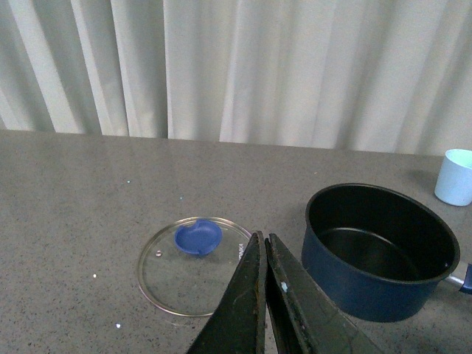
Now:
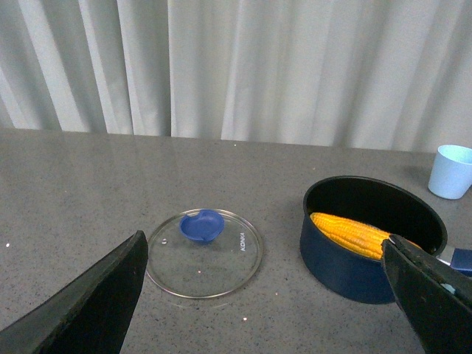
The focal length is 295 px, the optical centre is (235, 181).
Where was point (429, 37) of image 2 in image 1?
[436, 36]
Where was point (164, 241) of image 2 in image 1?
[158, 253]
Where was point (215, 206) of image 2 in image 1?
[213, 214]
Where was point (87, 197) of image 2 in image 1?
[79, 203]
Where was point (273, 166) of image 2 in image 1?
[273, 170]
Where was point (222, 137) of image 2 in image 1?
[220, 139]
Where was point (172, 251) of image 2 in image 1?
[167, 264]
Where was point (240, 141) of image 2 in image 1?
[239, 144]
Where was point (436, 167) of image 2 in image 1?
[443, 171]
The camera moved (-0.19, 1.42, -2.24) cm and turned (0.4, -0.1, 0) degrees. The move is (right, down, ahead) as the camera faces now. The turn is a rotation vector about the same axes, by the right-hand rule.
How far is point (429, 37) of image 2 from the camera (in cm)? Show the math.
In image 1: (436, 36)
Lens distortion: small
With the camera's turn undone = (436, 36) rotated by (-0.4, 0.1, 0) degrees = (436, 38)
Parallax in x = 436 − 429 = 7 px, too small to triangulate
Estimated depth ≈ 57.8 cm
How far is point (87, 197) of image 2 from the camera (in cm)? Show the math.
In image 1: (79, 203)
Lens distortion: small
With the camera's turn undone = (79, 203) rotated by (-0.4, 0.1, 0) degrees = (80, 205)
Parallax in y = 205 − 197 = 8 px, too small to triangulate
Estimated depth ≈ 53.4 cm
